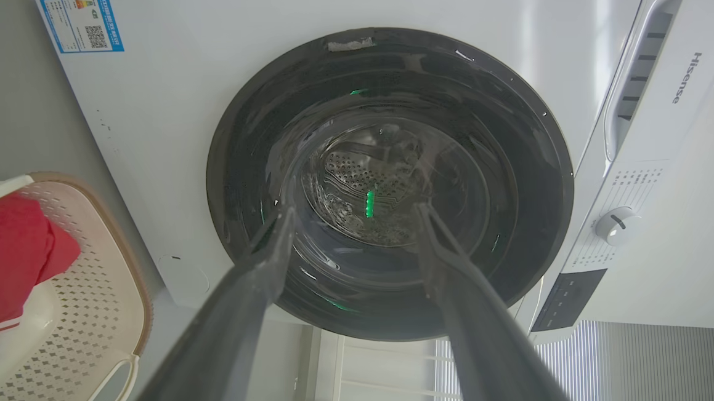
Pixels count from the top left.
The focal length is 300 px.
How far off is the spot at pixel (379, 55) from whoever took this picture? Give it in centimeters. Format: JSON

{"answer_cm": 32.0}

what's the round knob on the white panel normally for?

it's normally turned to pick a wash program.

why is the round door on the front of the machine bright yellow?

it isn't yellow, the round door is dark and see-through.

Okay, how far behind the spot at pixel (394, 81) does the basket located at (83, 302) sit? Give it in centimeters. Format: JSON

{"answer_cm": 9.9}

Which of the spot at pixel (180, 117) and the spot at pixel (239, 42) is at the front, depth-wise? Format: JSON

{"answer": "spot at pixel (239, 42)"}

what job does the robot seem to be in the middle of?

doing laundry

